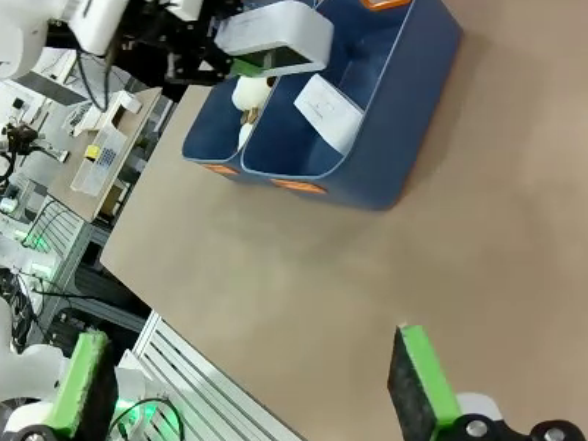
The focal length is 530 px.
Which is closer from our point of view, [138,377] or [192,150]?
[192,150]

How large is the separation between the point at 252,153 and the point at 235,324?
0.22m

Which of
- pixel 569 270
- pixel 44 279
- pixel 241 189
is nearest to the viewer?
pixel 569 270

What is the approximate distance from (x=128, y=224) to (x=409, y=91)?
78.0 centimetres

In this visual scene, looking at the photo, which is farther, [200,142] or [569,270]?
[200,142]

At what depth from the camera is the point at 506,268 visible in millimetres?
427

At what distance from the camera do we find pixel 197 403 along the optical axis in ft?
2.95

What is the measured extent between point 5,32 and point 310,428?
492 mm

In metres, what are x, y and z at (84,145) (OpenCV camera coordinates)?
(-1.012, -0.363, 2.430)

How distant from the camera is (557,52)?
472 mm

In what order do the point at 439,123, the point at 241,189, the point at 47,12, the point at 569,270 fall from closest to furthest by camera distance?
the point at 569,270
the point at 47,12
the point at 439,123
the point at 241,189

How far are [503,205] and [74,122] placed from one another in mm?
2772

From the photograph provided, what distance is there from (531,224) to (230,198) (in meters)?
0.50

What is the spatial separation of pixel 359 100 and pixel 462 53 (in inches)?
5.97

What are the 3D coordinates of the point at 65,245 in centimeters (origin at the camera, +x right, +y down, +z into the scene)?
(-92.9, 10.6, 203.7)

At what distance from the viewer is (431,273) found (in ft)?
1.60

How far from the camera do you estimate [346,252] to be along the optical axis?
1.908 ft

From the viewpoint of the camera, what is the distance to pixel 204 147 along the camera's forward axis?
0.83m

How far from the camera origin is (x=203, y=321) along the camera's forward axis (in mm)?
732

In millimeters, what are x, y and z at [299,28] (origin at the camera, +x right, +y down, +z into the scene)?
(9, -189, 504)

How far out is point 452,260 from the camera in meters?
0.47

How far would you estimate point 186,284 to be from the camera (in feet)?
2.67

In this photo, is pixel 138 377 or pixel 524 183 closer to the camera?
pixel 524 183
